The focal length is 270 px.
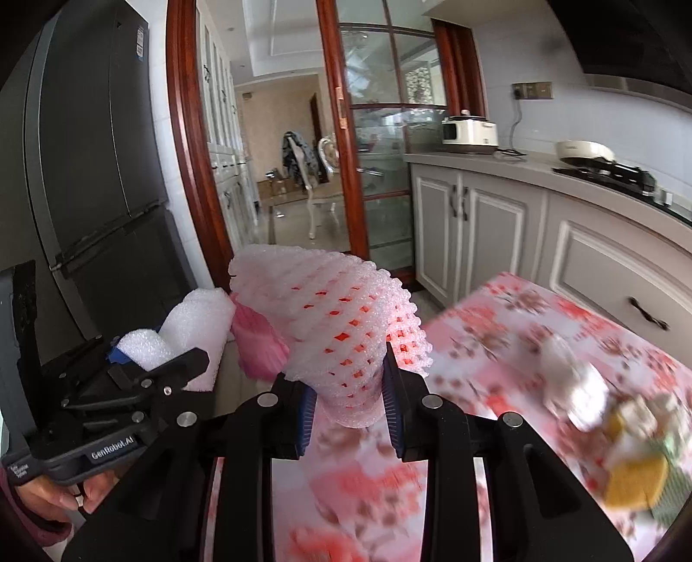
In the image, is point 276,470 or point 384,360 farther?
point 276,470

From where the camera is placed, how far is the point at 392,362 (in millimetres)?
100

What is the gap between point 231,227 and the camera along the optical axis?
1638 millimetres

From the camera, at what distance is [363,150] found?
4.016ft

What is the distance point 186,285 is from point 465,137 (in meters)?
1.396

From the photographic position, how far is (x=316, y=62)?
3376 mm

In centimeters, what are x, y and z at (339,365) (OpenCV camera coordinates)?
(-0.3, 3.0, 9.6)

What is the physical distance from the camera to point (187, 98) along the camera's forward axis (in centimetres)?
79.7

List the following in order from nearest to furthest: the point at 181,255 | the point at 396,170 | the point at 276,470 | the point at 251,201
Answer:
the point at 276,470 < the point at 181,255 < the point at 396,170 < the point at 251,201

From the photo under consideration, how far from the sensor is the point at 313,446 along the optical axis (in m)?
0.240

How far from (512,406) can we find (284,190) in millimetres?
5529

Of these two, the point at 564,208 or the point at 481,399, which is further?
the point at 564,208

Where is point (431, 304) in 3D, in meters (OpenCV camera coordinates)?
(0.450, 0.101, 1.398)

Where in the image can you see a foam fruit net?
(337, 329)

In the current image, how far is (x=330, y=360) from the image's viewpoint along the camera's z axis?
0.316 ft

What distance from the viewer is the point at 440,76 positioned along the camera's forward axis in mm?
1102

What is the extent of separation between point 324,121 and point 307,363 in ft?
17.319

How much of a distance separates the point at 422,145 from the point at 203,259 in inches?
50.40
